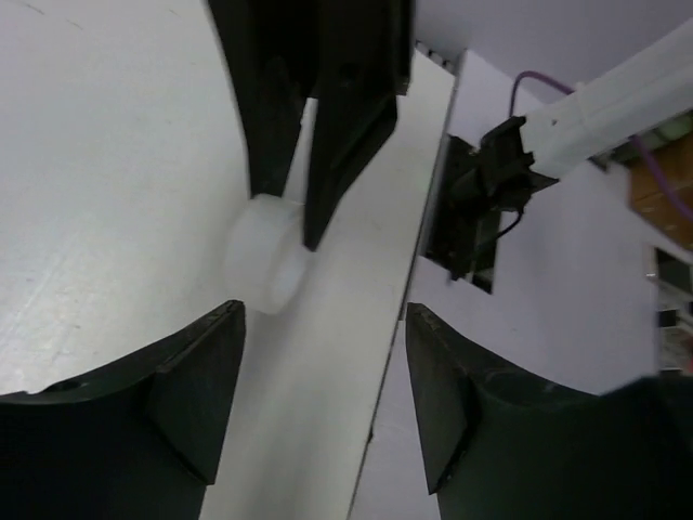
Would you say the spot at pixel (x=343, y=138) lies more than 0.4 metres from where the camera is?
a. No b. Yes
a.

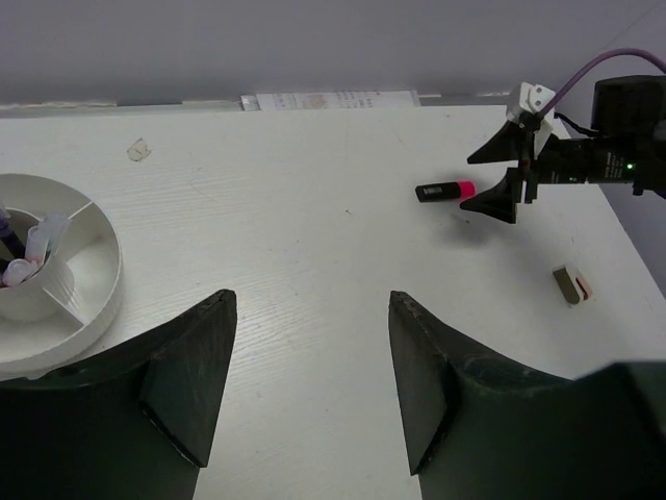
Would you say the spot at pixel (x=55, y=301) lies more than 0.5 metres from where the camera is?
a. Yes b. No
b.

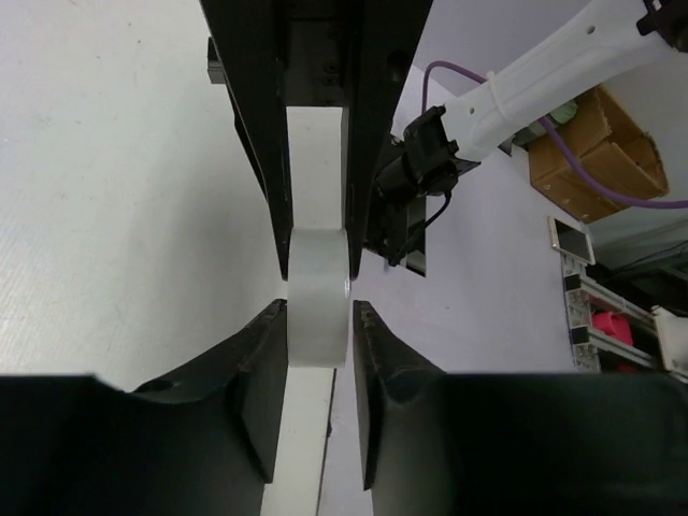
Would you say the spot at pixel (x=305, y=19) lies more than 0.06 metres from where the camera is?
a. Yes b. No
a.

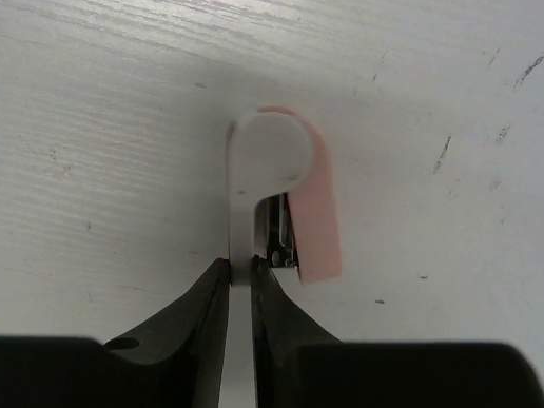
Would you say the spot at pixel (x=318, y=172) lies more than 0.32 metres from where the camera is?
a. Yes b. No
b.

